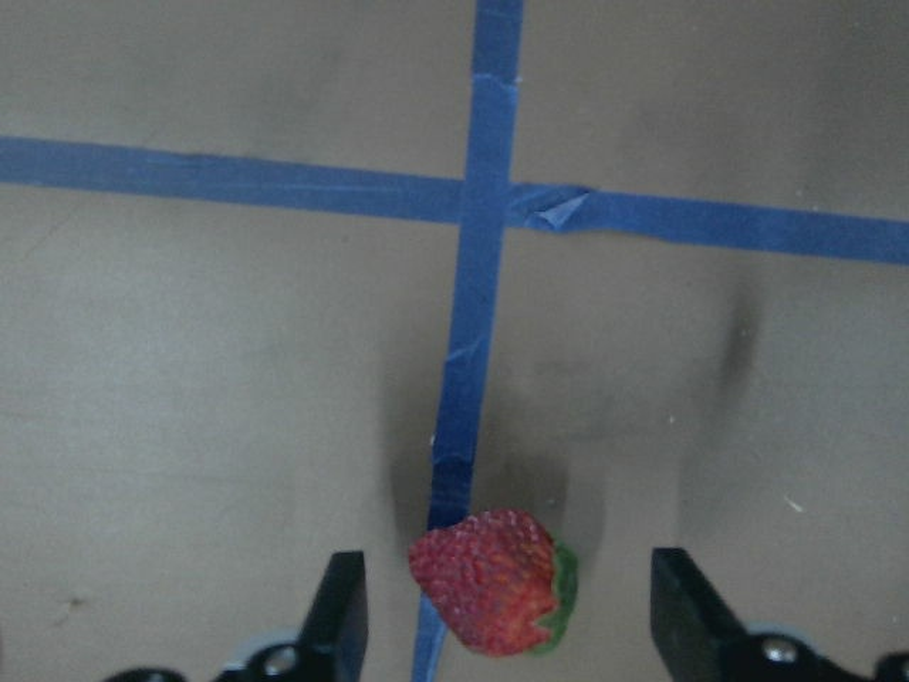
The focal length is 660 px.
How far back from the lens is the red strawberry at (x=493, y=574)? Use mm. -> 146 millimetres
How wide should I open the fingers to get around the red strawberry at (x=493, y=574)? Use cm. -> 3.1 centimetres
